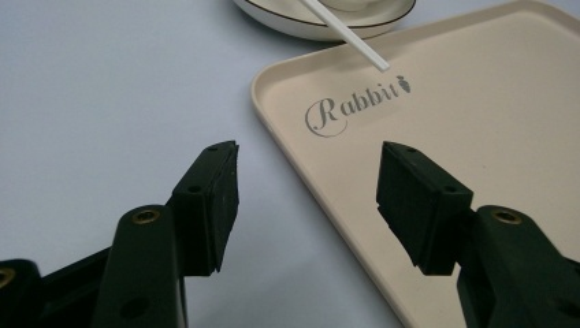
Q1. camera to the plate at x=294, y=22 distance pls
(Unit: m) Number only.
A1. 0.221

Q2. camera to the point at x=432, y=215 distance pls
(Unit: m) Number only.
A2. 0.078

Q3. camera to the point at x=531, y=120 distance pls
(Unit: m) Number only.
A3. 0.234

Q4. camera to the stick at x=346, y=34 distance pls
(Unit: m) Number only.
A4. 0.206

